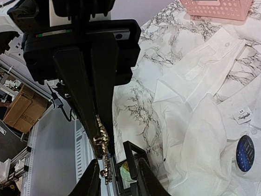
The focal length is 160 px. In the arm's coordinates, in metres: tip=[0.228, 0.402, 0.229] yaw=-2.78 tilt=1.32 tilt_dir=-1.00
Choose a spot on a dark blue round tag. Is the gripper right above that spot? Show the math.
Dark blue round tag: pixel (244, 153)
Going straight down, the gripper lands at: (117, 165)
Gap right in the image ≈ 0.084 m
Gap up in the image ≈ 0.004 m
Image right, in the arm's axes = (cos(yaw), sin(yaw)) = (cos(-2.78), sin(-2.78)) = (-0.935, -0.354)
Image up, in the arm's axes = (-sin(yaw), cos(yaw)) = (0.354, -0.935)
Move = gap right * image right + gap up * image up = 0.084 * (-0.935, -0.354) + 0.004 * (0.354, -0.935) = (-0.077, -0.033) m
Target = tip + move = (0.228, 0.402) + (-0.077, -0.033) = (0.151, 0.369) m
Distance to move = sqrt((-0.077)^2 + (-0.033)^2) = 0.084 m
Lined up (within 0.02 m)? 0.084 >= 0.02, so no
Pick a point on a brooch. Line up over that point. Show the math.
Brooch: pixel (101, 140)
Going straight down, the gripper lands at: (117, 165)
Gap right in the image ≈ 0.002 m
Gap up in the image ≈ 0.011 m
Image right, in the arm's axes = (cos(yaw), sin(yaw)) = (cos(-2.78), sin(-2.78)) = (-0.935, -0.354)
Image up, in the arm's axes = (-sin(yaw), cos(yaw)) = (0.354, -0.935)
Move = gap right * image right + gap up * image up = 0.002 * (-0.935, -0.354) + 0.011 * (0.354, -0.935) = (0.002, -0.011) m
Target = tip + move = (0.228, 0.402) + (0.002, -0.011) = (0.230, 0.391) m
Distance to move = sqrt(0.002^2 + (-0.011)^2) = 0.011 m
Lined up already (within 0.02 m)? 0.011 < 0.02, so yes
